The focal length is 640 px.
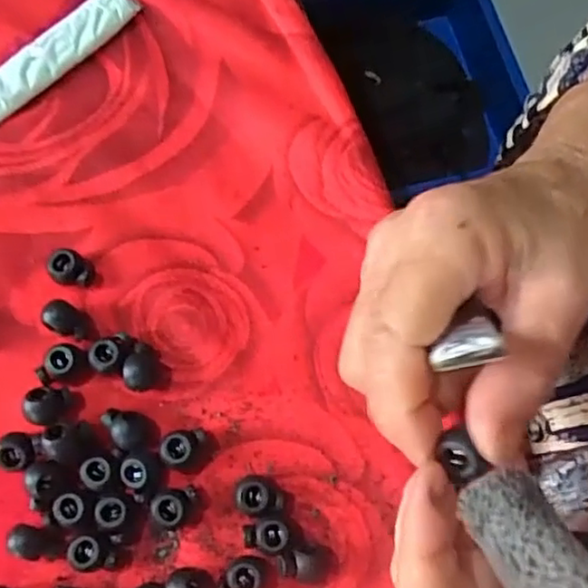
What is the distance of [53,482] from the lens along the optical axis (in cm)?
24.5

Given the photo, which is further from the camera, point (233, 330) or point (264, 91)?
point (264, 91)

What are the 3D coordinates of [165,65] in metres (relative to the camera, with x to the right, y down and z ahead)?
(-0.061, -0.109, 0.311)

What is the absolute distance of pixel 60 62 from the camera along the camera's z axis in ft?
0.997

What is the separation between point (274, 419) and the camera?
259 millimetres

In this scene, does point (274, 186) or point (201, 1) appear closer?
point (274, 186)

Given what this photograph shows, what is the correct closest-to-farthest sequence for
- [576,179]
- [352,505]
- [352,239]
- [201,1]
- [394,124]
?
1. [576,179]
2. [352,505]
3. [352,239]
4. [201,1]
5. [394,124]

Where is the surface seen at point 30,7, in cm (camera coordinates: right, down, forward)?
(-12.7, -13.7, 31.2)

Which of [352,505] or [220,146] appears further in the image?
[220,146]

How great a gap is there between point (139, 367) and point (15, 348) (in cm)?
5.7

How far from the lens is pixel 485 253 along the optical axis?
19.1cm

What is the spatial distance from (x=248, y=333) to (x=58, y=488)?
0.096 metres

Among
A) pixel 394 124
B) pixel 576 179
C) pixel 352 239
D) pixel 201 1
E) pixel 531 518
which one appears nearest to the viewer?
pixel 531 518

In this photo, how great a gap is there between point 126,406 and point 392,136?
0.466 metres

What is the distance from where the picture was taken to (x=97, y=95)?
0.307 m

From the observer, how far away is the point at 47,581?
0.793 ft

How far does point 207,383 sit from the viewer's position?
26.3 centimetres

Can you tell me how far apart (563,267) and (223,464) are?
0.477 feet

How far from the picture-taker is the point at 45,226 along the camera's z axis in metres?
0.284

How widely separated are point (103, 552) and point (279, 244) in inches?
5.64

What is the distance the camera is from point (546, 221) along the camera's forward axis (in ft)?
0.660

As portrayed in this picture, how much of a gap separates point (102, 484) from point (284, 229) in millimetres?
130

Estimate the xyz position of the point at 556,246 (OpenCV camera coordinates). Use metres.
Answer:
(0.079, -0.014, 0.197)
